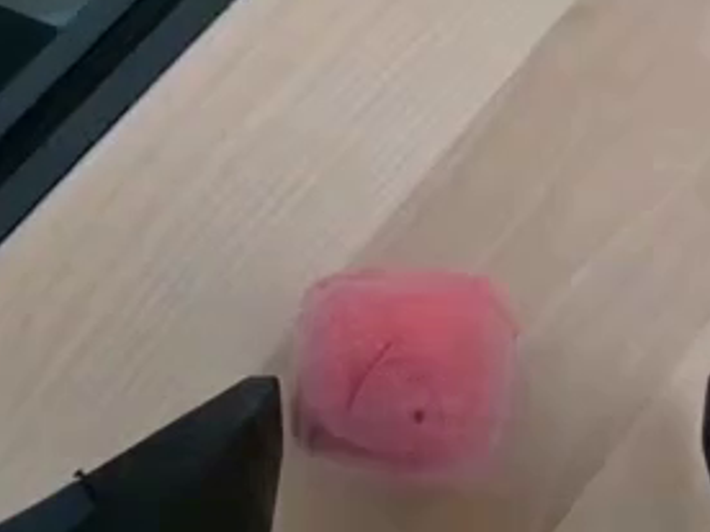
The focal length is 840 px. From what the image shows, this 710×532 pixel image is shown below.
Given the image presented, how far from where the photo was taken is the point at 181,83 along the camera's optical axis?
0.441ft

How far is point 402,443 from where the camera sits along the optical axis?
0.103 metres

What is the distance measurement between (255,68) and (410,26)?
2.6 cm

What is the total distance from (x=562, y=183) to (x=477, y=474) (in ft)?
0.147

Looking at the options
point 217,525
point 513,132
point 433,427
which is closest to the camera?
point 217,525

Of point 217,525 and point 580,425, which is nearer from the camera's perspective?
point 217,525

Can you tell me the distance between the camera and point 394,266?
0.123 metres

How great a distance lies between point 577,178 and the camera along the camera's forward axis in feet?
0.406

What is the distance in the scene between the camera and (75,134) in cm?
13.5

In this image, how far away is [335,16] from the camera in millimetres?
135

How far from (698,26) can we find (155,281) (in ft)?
0.306

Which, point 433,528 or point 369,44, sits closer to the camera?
point 433,528

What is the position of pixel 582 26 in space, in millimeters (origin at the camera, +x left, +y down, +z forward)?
(-36, -38, 130)

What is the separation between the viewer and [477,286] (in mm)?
119

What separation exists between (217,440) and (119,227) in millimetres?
55

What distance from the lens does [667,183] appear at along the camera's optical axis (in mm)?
122

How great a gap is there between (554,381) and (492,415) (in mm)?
10

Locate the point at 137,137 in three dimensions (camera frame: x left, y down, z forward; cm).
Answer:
(3.4, -2.0, 13.3)

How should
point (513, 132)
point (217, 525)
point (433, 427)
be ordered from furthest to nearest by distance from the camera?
point (513, 132), point (433, 427), point (217, 525)

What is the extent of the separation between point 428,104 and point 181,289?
0.047 m

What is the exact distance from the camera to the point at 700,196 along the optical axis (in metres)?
0.121

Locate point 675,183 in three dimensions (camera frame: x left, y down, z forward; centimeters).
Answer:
(-4.8, -1.2, 12.2)
